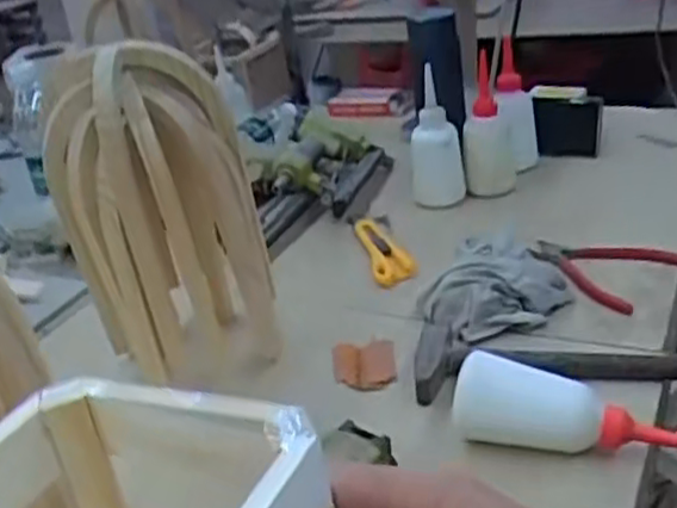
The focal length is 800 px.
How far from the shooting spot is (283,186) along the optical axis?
101.7cm

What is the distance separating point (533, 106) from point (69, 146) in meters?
0.57

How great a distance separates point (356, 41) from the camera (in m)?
1.93

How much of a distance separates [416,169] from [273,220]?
0.19 meters

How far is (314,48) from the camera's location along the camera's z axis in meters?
2.04

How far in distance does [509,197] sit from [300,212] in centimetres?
25.8

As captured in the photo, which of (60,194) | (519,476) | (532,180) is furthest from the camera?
(532,180)

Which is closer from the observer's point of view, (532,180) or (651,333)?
(651,333)

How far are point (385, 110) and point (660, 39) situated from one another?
62.3 centimetres

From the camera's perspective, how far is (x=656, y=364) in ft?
2.09

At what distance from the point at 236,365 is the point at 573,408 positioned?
28.0 cm

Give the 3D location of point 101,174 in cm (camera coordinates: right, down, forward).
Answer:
(-18.1, -6.1, 61.2)

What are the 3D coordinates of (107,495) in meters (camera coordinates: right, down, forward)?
(-0.092, 0.096, 0.319)

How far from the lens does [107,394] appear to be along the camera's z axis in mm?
298

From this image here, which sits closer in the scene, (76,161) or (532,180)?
(76,161)

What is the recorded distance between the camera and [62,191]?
64.7cm

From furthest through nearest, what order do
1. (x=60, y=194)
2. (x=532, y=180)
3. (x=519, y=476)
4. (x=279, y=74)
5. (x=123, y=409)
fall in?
(x=279, y=74) > (x=532, y=180) > (x=60, y=194) > (x=519, y=476) > (x=123, y=409)

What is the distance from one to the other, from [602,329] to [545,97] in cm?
40.4

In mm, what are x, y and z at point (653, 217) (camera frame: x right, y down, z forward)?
(408, -47, 1033)

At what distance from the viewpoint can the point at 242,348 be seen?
0.69 metres

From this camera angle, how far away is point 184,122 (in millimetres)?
643

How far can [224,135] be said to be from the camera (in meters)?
0.67

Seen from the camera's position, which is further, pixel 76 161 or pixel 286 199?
pixel 286 199
